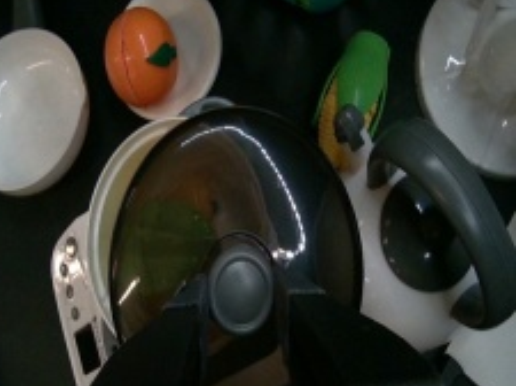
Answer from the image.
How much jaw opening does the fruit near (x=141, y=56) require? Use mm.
53 millimeters
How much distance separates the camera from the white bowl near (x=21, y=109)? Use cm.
32.4 centimeters
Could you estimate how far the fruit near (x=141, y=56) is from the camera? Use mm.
255 millimeters
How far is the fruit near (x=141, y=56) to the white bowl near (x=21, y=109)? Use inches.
5.6 inches
